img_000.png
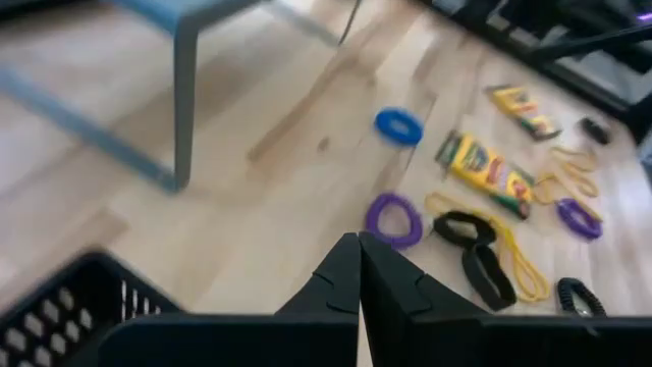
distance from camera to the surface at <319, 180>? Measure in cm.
Somewhere near 28.5cm.
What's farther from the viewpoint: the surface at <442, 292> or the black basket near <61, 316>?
Probably the black basket near <61, 316>.
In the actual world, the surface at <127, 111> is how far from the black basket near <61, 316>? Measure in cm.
It comes to 16.7cm.
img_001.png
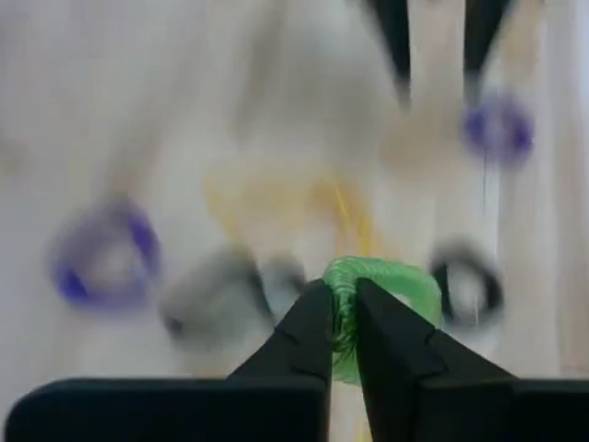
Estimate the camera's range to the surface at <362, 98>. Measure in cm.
The camera is 28.1cm from the surface at <362, 98>.
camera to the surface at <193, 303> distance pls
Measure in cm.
Approximately 20.9cm.
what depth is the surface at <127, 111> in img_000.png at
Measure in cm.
Roughly 26.2cm.
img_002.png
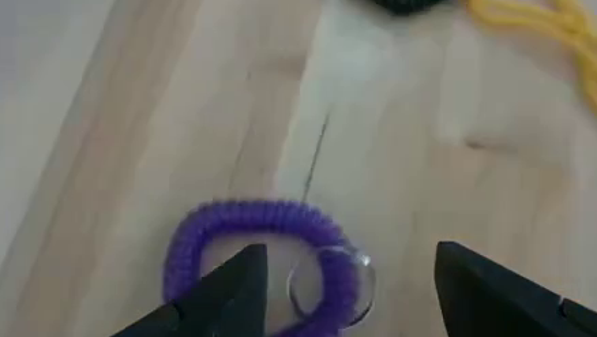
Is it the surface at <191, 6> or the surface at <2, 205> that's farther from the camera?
That would be the surface at <191, 6>.
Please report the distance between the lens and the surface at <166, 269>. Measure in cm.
12.5cm from the camera.
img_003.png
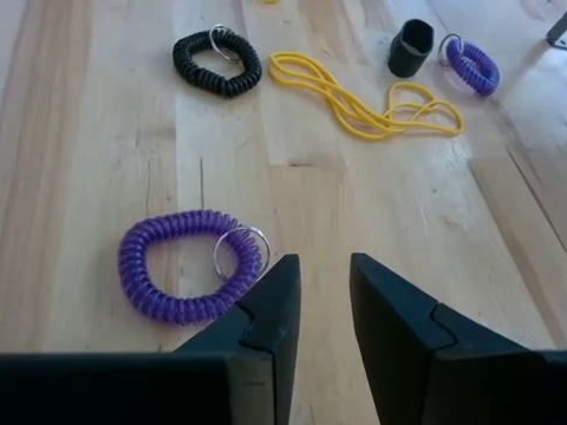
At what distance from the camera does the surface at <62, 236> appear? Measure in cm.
The surface at <62, 236> sits about 15.4cm away.
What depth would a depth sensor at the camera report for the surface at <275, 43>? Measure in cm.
The depth is 25.7cm.
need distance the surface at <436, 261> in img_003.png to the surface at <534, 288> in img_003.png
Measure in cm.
About 6.3cm apart.
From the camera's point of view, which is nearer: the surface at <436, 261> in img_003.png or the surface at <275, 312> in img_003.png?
Should be the surface at <275, 312> in img_003.png.
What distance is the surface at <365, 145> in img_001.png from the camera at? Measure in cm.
Around 26.6cm.
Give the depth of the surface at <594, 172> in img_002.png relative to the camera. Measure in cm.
Its depth is about 13.4cm.
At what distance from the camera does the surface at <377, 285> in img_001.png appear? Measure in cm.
The camera is 10.0cm from the surface at <377, 285> in img_001.png.
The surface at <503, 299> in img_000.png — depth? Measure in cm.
Maybe 25.6cm.
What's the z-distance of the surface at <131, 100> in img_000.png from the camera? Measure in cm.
Estimated at 26.9cm.
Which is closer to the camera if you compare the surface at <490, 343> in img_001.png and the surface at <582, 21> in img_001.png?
The surface at <490, 343> in img_001.png is the nearer one.
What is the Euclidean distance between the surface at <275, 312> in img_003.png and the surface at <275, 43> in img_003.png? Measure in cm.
It comes to 22.7cm.
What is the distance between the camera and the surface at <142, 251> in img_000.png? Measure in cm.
The camera is 20.6cm from the surface at <142, 251> in img_000.png.
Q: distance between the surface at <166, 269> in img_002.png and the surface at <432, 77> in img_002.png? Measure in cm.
Around 10.4cm, point to point.
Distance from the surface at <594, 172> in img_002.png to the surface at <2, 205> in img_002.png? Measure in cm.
It's about 18.5cm.
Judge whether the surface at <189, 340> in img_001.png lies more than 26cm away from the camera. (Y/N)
N
